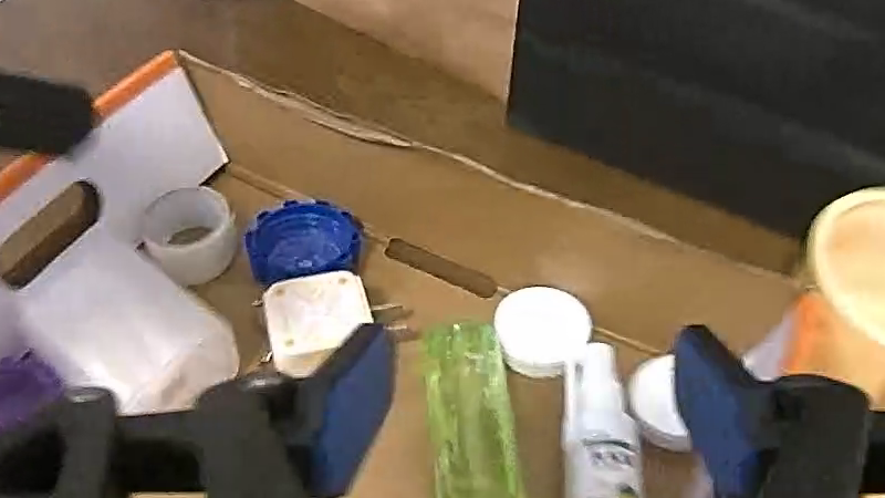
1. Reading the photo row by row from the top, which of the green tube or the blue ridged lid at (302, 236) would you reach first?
the blue ridged lid
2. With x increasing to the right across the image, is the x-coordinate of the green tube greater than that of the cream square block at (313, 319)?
yes
